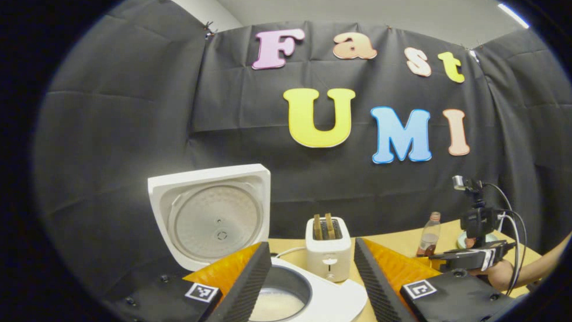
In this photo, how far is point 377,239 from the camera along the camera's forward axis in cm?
68.9

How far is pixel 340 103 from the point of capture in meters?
0.844

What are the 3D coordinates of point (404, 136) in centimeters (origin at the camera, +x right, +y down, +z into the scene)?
(59.9, -14.7, 80.3)

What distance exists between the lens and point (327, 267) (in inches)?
17.97

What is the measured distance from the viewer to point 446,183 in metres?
0.757

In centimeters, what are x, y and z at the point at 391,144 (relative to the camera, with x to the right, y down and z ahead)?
(52.6, -10.0, 82.1)

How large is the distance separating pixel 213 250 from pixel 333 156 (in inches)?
27.32

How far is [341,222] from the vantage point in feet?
2.007

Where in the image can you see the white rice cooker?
(313, 318)

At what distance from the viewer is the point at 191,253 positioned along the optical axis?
0.308 m

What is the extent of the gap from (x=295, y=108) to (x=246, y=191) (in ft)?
2.049

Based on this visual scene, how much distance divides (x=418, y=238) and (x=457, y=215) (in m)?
0.472

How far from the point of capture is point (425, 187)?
78.6cm

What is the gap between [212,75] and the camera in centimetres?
90.4

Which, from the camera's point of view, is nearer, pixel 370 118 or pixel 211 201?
pixel 211 201

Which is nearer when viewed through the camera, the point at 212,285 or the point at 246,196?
the point at 212,285

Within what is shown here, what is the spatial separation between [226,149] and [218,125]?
0.150 metres

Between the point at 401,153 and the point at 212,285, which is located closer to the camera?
the point at 212,285
